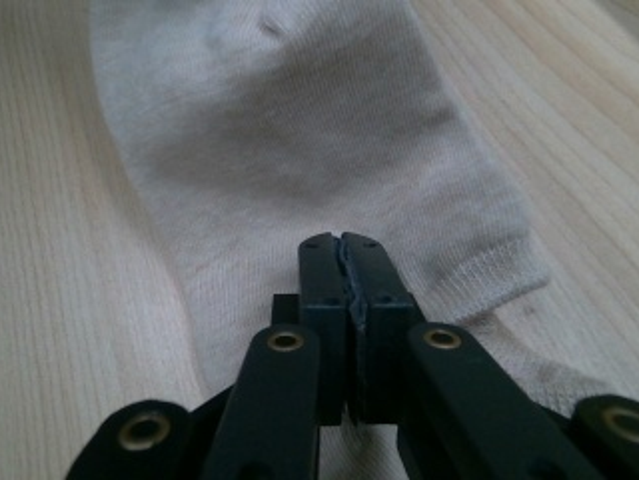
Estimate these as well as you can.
Which lies at the greater depth: the sock at (296, 151) or the surface at (286, 359)?
The sock at (296, 151).
the depth at the surface at (12, 413), in millimetres? Roughly is fine. Write numbers in words.
One hundred seven millimetres.
The surface at (152, 79) or the surface at (146, 367): which one is farther away from the camera?
The surface at (152, 79).
Tell me how much more distant the surface at (198, 35) is than the surface at (588, 331). [millimetres] Roughly is fine. Write numbers in words.
Twenty-four millimetres.
What distance separates the surface at (248, 439) from the camera, in millimetres? Roughly is fine. Write numbers in words.
Forty-eight millimetres.
